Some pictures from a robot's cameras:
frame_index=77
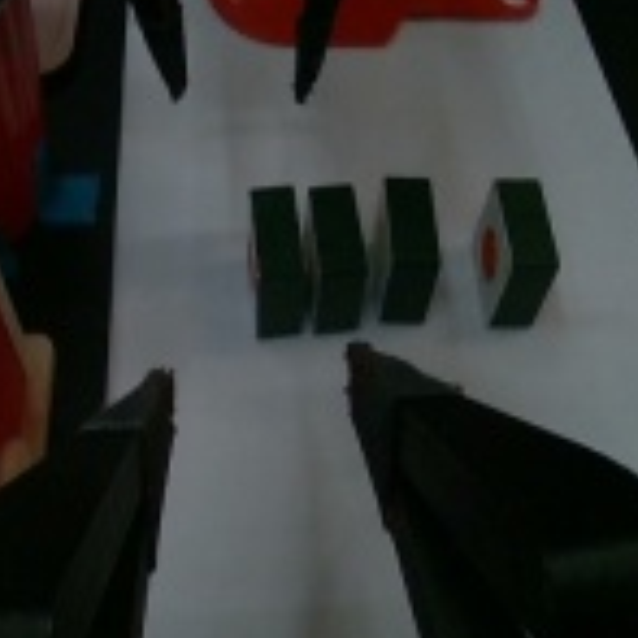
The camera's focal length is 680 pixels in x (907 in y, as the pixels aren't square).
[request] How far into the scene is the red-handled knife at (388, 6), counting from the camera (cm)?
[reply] 41.3
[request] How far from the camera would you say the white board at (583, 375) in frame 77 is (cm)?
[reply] 32.1
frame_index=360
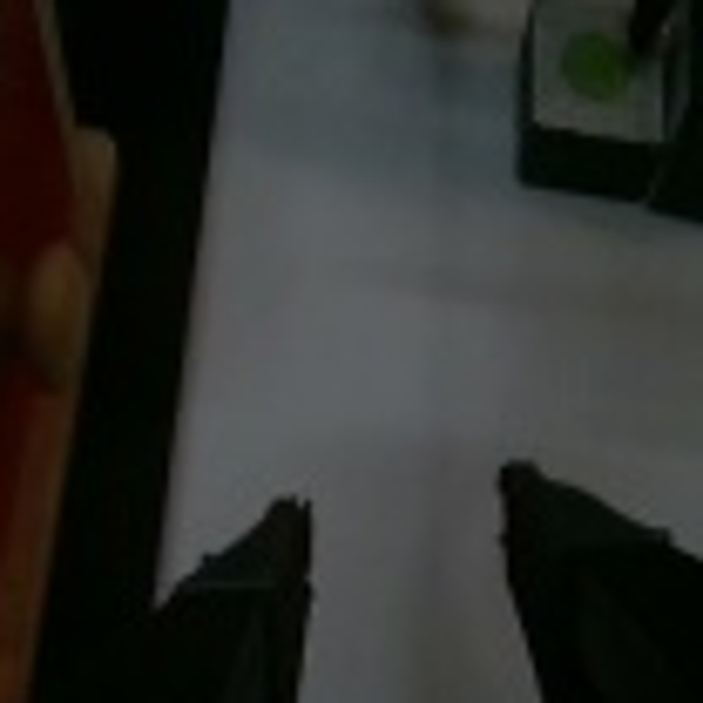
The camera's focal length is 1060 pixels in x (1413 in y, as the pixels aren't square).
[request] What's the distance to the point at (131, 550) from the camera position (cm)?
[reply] 26.1
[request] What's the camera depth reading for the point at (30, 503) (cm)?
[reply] 25.3
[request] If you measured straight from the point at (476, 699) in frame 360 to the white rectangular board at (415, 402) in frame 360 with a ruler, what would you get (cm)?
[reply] 6.1
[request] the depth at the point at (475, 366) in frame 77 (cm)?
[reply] 31.8
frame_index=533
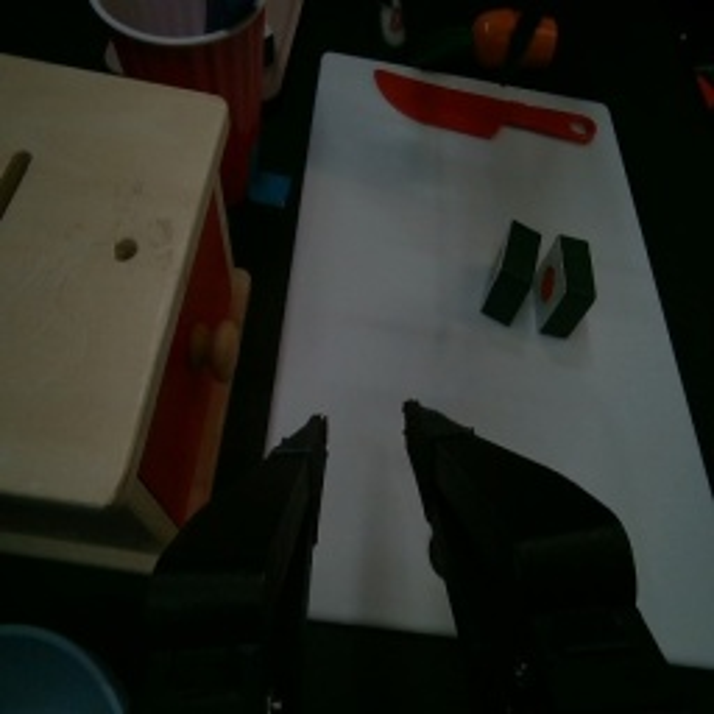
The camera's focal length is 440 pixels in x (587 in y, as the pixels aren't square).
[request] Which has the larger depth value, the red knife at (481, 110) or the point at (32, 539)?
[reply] red knife at (481, 110)
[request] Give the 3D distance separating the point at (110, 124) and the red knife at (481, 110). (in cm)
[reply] 30.9
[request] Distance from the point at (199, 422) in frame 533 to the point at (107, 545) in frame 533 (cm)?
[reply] 6.2
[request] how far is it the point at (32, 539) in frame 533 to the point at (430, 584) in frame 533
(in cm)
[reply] 20.7
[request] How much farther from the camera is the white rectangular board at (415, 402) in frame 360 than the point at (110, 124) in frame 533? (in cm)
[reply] 8.8
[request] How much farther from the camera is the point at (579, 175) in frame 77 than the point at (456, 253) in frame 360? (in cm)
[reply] 7.5
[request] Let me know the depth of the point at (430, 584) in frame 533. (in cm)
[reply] 23.9
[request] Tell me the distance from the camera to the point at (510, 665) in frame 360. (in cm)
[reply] 25.4
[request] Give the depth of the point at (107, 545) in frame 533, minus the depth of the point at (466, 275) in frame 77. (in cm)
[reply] -12.3
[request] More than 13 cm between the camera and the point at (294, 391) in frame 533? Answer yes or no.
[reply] yes
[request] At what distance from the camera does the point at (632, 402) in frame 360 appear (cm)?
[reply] 28.2
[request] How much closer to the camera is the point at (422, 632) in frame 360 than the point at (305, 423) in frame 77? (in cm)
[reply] 4.4
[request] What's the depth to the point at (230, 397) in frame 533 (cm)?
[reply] 26.8
